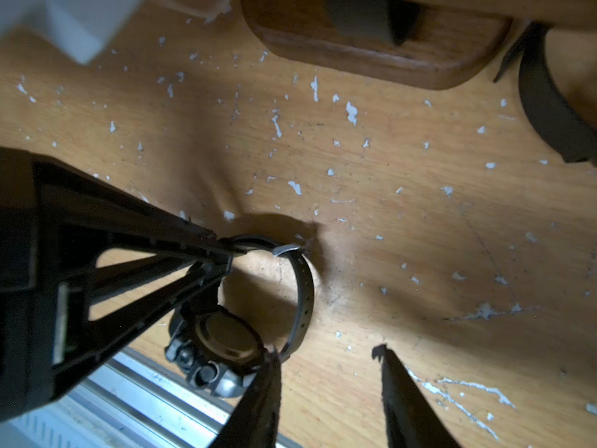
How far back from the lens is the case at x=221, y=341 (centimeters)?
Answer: 14.0 cm.
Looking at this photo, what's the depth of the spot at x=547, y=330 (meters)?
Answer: 0.106 m.
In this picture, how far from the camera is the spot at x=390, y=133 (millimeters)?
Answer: 125 mm.
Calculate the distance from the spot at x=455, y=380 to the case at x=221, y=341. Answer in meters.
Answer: 0.124 m.
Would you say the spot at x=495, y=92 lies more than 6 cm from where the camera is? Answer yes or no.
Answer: Yes.
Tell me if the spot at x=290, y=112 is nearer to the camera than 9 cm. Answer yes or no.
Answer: No.
